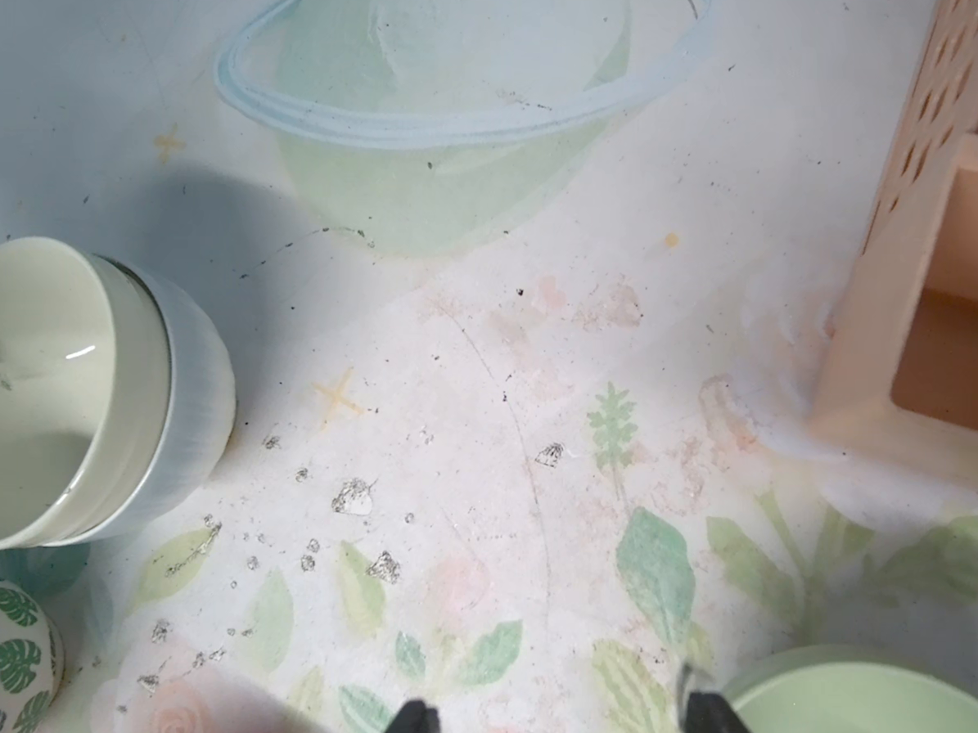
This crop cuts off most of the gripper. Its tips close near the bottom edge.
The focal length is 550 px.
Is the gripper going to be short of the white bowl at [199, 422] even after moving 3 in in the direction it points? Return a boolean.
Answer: True
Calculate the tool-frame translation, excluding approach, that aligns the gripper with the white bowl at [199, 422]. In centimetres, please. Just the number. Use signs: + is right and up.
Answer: (-15.3, -2.8)
